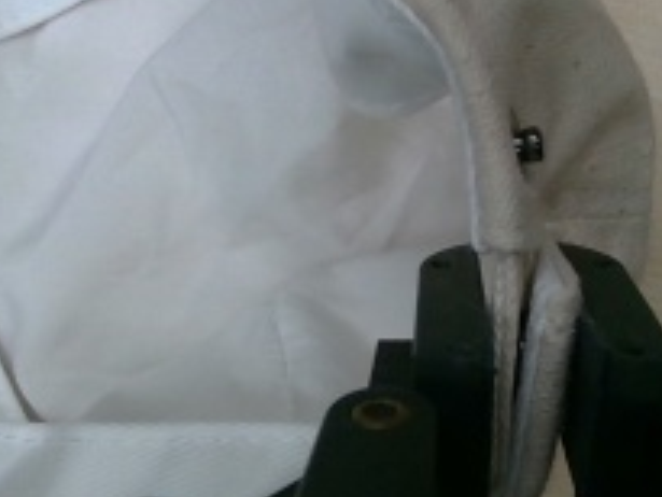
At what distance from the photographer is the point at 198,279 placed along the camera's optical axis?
0.647 ft

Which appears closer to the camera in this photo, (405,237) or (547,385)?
(547,385)

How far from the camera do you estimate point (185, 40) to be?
0.197m

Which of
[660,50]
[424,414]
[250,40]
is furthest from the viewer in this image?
[250,40]

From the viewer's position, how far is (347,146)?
0.180 m

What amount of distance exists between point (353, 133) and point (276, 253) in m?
0.038

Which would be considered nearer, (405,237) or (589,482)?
(589,482)

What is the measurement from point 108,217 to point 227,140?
0.039 m

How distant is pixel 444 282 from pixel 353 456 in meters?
0.033

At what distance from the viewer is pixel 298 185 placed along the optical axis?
0.186 m

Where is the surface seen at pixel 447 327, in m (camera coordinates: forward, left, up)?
(0.081, -0.014, -0.009)

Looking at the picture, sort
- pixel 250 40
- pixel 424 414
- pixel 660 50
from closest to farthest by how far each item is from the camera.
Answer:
pixel 424 414 < pixel 660 50 < pixel 250 40

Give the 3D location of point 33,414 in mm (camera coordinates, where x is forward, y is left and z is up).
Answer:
(208, 80, -46)

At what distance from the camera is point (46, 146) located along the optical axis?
8.08 inches

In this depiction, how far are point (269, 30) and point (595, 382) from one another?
142 millimetres

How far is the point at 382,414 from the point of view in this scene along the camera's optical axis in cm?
7.2

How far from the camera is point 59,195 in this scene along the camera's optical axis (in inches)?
8.06

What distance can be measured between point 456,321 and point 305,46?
121 mm

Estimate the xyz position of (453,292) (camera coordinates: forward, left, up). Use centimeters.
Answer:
(8.9, -1.6, -0.6)

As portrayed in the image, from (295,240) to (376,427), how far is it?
12.1 centimetres

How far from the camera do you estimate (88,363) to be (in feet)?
0.669

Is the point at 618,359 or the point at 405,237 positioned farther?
the point at 405,237

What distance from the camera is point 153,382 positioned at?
7.88 inches
